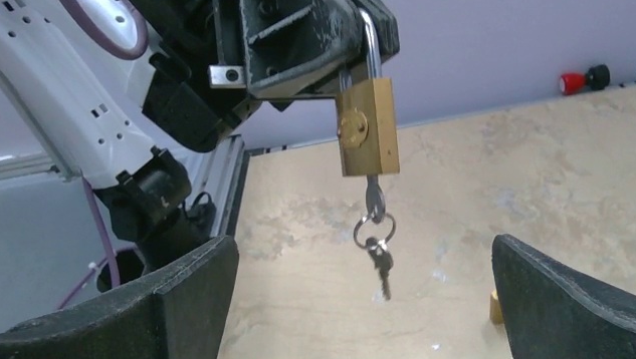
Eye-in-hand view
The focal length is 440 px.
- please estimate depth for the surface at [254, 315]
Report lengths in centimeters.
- Around 48.4 cm
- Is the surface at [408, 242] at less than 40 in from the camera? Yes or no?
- Yes
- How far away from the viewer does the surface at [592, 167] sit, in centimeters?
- Around 54.2 cm
